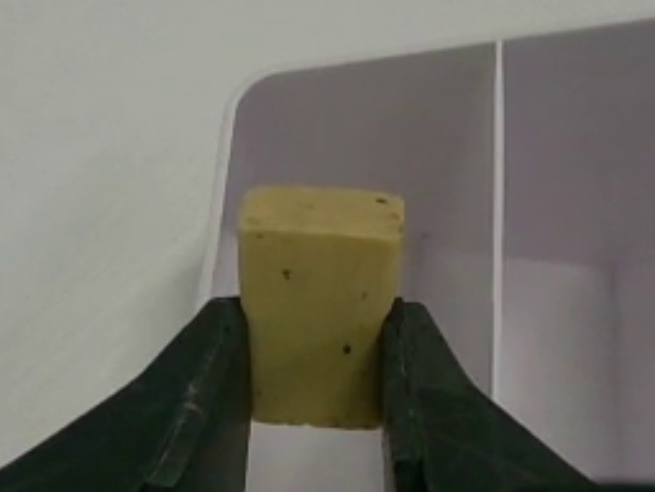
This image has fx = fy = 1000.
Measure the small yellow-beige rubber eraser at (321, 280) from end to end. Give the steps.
Real size: about 3.4 cm
Opposite edges: (321, 188), (321, 424)
Apparent size = 424 - 188 = 236 px
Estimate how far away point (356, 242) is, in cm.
12.8
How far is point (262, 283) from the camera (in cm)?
13.3
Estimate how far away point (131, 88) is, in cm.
26.7
